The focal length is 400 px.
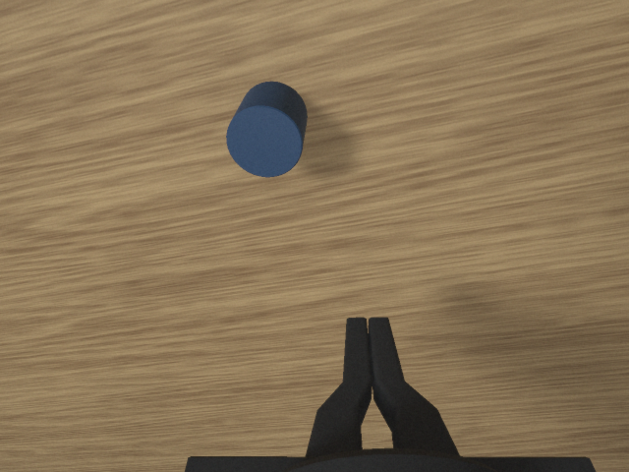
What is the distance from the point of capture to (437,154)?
0.160 metres

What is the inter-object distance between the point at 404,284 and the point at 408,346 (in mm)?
50

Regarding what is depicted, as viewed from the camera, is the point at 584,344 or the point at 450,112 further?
the point at 584,344

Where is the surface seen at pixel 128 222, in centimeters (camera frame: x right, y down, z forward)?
(-8.6, -0.6, 18.8)

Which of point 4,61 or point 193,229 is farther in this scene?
point 193,229

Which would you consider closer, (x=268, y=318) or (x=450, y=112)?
(x=450, y=112)

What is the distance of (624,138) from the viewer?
15.2 cm

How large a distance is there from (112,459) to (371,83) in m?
0.370

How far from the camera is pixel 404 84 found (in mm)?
144

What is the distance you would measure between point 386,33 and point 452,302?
0.442 ft

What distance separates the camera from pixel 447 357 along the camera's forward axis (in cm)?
23.7

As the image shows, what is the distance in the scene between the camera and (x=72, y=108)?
0.155 metres

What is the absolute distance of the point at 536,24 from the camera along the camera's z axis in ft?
0.427

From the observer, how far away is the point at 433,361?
0.240 metres

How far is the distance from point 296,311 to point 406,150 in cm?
10.6

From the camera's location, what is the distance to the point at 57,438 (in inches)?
12.76

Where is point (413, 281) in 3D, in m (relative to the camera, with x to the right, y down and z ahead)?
(0.049, 0.023, 0.202)

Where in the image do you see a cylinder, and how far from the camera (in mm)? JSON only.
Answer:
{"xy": [268, 130], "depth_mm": 130}
